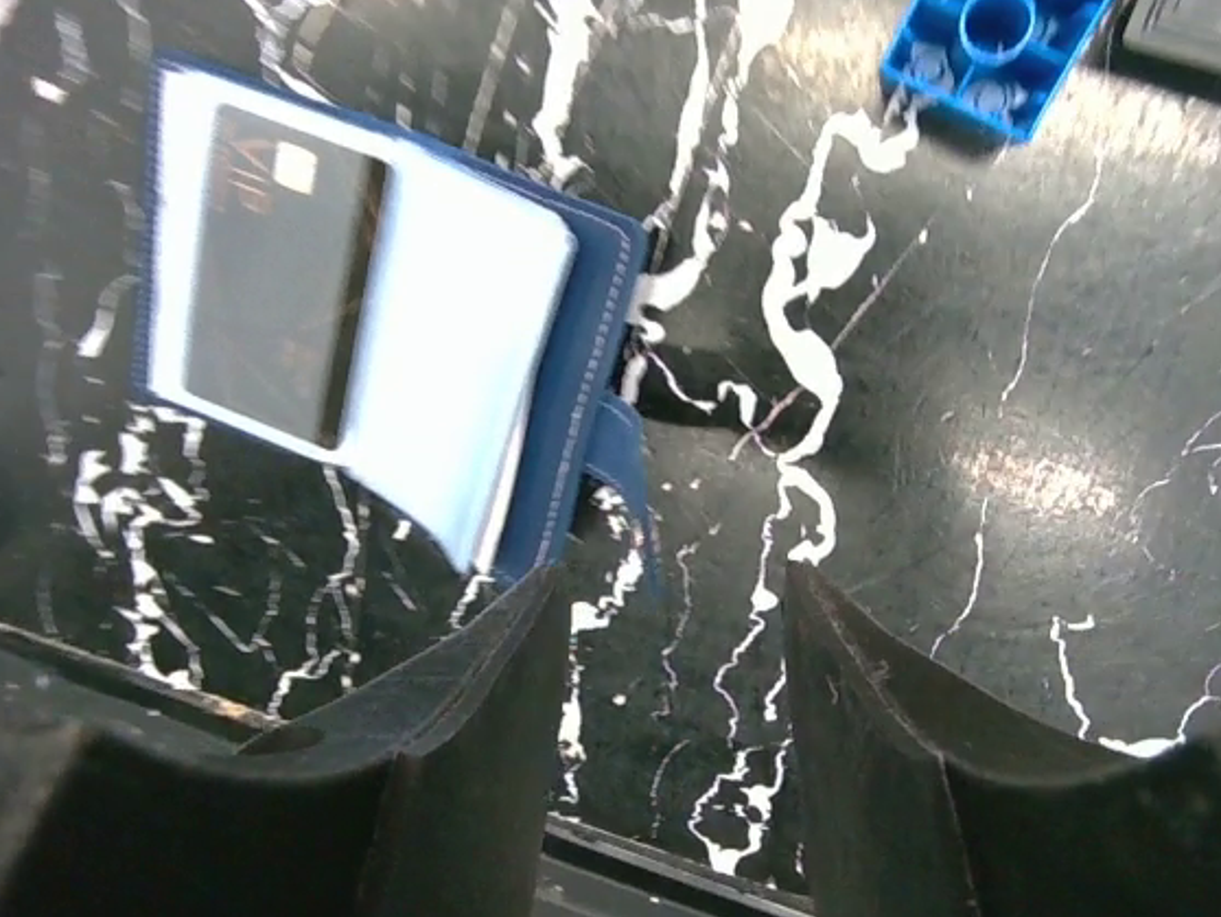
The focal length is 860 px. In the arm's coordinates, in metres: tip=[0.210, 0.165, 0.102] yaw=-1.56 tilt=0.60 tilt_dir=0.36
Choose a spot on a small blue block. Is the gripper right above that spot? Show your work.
Small blue block: pixel (1005, 12)
Where the gripper would land: (755, 443)
Offset right in the image ≈ 0.050 m
Offset up in the image ≈ 0.097 m
Image right, in the arm's axes = (cos(yaw), sin(yaw)) = (cos(-1.56), sin(-1.56)) = (0.011, -1.000)
Image up, in the arm's axes = (-sin(yaw), cos(yaw)) = (1.000, 0.011)
Move = offset right × image right + offset up × image up = 0.050 × (0.011, -1.000) + 0.097 × (1.000, 0.011) = (0.098, -0.049) m
New position = tip + move = (0.210, 0.165) + (0.098, -0.049) = (0.308, 0.116) m
Distance to move = √(0.098² + (-0.049)²) = 0.110 m
Lined up (within 0.02 m)? 0.110 ≥ 0.02, so no
